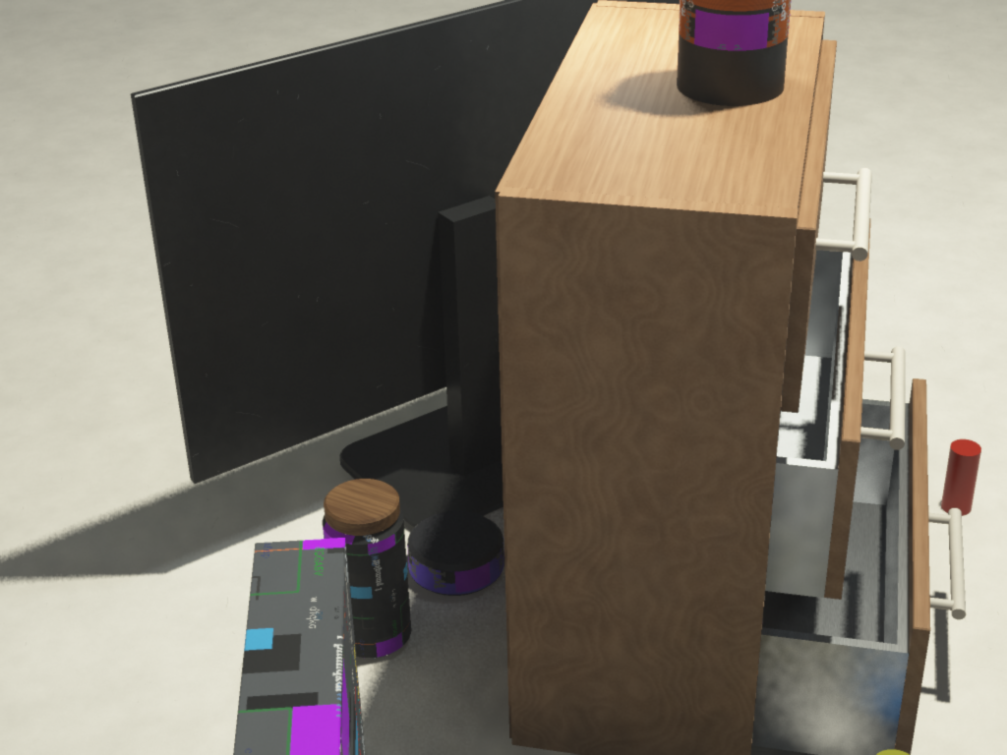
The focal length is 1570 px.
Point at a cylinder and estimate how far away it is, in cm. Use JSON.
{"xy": [961, 476], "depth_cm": 142.6}
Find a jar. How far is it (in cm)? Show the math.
Pixel: (373, 562)
Opposite edges: (360, 479), (372, 658)
Span in pixels = √((372 - 360)² + (658 - 479)²) = 179 px
Actual span ≈ 15.2 cm
Depth = focal length × actual span / span in pixels = 1570 × 15.2 / 179 = 133.3 cm
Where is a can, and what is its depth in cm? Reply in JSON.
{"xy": [455, 552], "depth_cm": 136.3}
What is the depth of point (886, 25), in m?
2.58
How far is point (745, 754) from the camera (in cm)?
116.7
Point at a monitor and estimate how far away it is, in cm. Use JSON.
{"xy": [348, 244], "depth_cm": 133.9}
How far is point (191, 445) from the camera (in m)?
1.33
